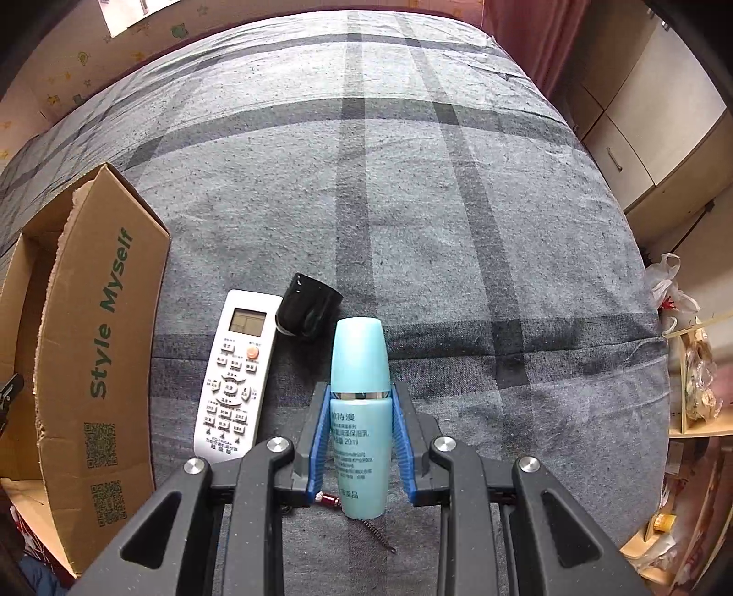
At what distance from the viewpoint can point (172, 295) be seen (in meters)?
0.20

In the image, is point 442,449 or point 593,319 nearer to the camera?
point 442,449

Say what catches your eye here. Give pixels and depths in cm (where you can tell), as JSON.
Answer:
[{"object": "black cup", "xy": [308, 312], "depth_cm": 17.6}, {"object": "grey plaid bedspread", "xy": [458, 229], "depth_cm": 22.5}, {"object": "light blue lotion bottle", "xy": [361, 413], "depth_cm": 10.0}, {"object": "white remote control", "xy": [234, 376], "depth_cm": 17.7}, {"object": "cardboard box", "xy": [106, 349]}, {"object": "thin chain", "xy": [370, 527]}]

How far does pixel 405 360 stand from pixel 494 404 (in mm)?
74

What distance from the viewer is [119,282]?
0.499 feet

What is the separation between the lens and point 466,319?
0.655 feet

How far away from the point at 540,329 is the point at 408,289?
4.55 inches

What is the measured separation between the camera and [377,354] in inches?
4.33

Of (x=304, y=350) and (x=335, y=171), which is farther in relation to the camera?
(x=335, y=171)

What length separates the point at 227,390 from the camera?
17.4 centimetres

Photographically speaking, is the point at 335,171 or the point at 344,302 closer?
the point at 344,302

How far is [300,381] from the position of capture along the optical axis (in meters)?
0.19

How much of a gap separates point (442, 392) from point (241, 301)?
16.0 cm

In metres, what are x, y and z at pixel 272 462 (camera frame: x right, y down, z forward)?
(-0.026, 0.042, 0.071)

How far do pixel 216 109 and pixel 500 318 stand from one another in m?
0.44

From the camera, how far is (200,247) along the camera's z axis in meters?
0.22

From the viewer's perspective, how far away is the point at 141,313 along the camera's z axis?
0.18m

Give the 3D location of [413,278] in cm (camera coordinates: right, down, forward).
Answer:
(4.0, -3.0, 21.0)
